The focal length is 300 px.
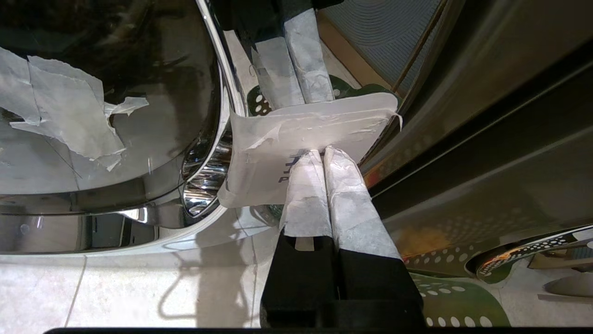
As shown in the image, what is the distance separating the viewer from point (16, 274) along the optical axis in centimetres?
57.0

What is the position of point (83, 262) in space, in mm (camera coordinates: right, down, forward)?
(-439, 194, 608)

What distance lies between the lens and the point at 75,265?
0.601 meters

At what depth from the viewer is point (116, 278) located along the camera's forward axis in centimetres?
61.1

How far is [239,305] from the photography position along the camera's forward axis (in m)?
0.653

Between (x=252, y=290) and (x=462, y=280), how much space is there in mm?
427

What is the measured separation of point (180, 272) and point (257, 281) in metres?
0.169

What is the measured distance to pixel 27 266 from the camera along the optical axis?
58.0 cm

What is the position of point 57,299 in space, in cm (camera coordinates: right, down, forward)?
(-46.1, 25.3, 57.1)

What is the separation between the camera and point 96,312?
1.899 feet

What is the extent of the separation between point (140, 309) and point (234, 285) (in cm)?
19.1

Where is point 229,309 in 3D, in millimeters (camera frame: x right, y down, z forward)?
(-148, 307, 645)

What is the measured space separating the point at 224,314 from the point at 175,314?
0.098 meters

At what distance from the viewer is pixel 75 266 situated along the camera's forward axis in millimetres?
600

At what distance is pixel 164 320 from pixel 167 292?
0.054 m

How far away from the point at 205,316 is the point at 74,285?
262 mm

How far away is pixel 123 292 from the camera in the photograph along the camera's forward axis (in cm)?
60.4

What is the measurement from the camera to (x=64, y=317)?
563 mm
